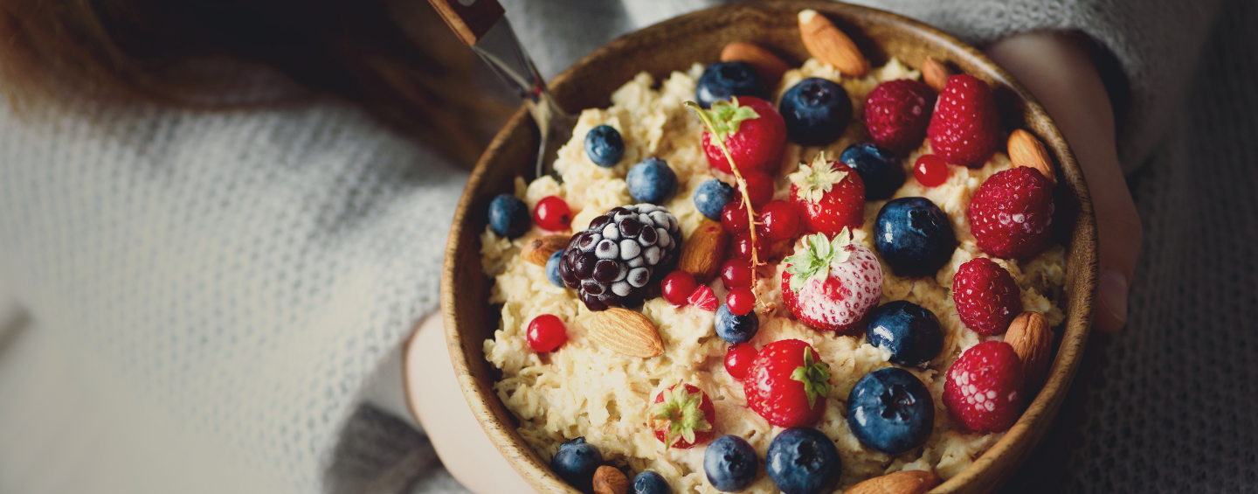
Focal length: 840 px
Measure the width of the blueberry at (891,411) from the image. Use centimetres. Round it. Spell it out.
Two centimetres

Measure the width of the blackberry from the image. Use centimetres. Round it. Spell it out.
Two centimetres

Measure the width of the raspberry at (985,387) from the image. Use centimetres. Round it. Spell it out.
Two centimetres

Measure the width of the strawberry at (832,282) from the image. Use centimetres. Round it. Spell it out.
Two centimetres

How far is the raspberry at (985,387) from me, looking through this camera? Use centimetres. Round it. Spell it out.
Sixteen centimetres

Please determine how far apart the blueberry at (891,411) and the strawberry at (832,282) are. Use centimetres. Round it. Spell it out.
Three centimetres

